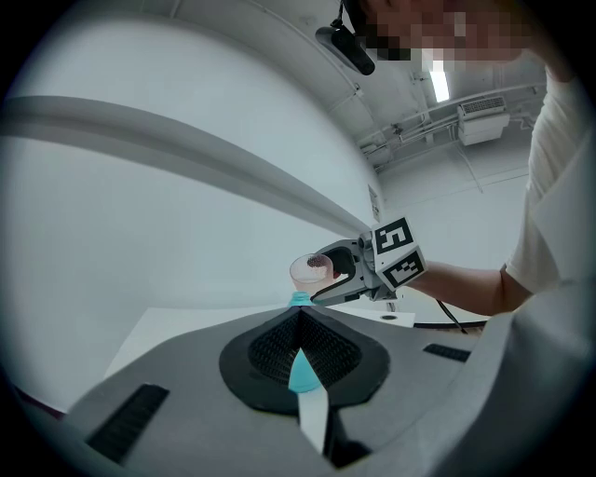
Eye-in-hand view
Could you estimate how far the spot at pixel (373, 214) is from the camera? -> 185.3 centimeters.
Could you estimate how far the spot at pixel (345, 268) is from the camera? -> 28.0 centimeters.
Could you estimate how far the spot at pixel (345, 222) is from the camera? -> 146.5 centimeters.
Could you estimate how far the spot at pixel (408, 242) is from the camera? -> 14.9 centimeters.
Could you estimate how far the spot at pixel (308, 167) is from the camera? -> 94.4 centimeters.
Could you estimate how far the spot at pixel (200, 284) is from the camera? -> 52.8 centimeters.
